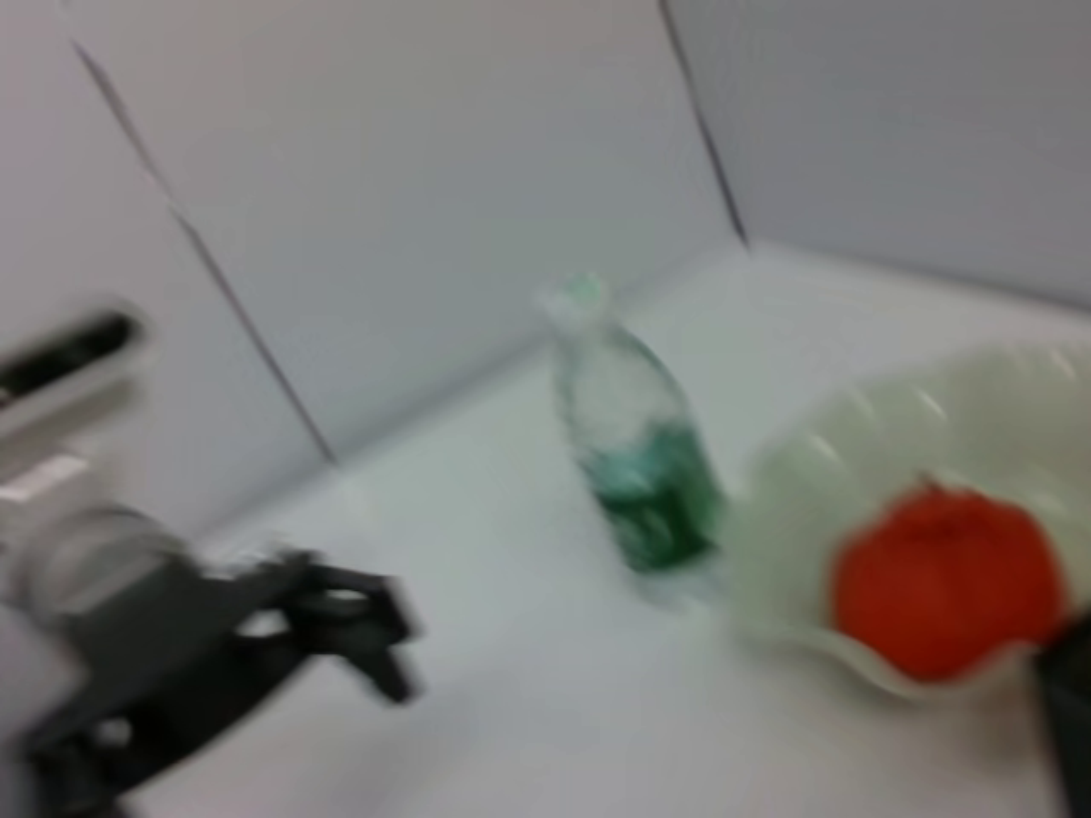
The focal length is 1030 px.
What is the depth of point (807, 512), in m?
0.501
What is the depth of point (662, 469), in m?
0.483
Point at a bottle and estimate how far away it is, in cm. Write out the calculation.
Pixel: (634, 438)
Edge pixels: (571, 444), (686, 401)
Size in pixels = sqrt((686 - 571)^2 + (444 - 401)^2) = 123 px
Real size ≈ 6.0 cm
Depth = focal length * real size / size in pixels = 1030 * 6.0 / 123 = 50.2 cm
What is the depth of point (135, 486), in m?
0.797
